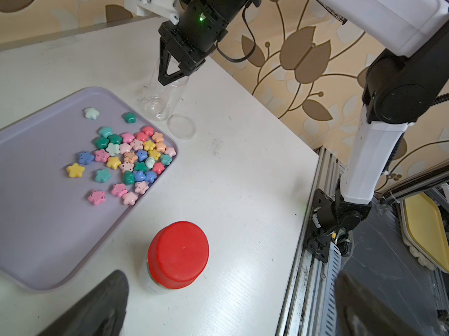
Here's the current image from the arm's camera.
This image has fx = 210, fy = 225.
How far sideways must you move the gripper to be aligned with the red lid? In millimeters, please. Reply in plain English.
Answer:
Estimate: 62 millimeters left.
What's the remaining forward stroke to the lilac tray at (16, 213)? In millimeters, please. Reply in plain English.
Answer:
Close to 164 millimeters.
Distance the end effector must still advance to draw level with the red lid? In millimeters, please. Reply in plain English.
Answer:
109 millimeters forward.
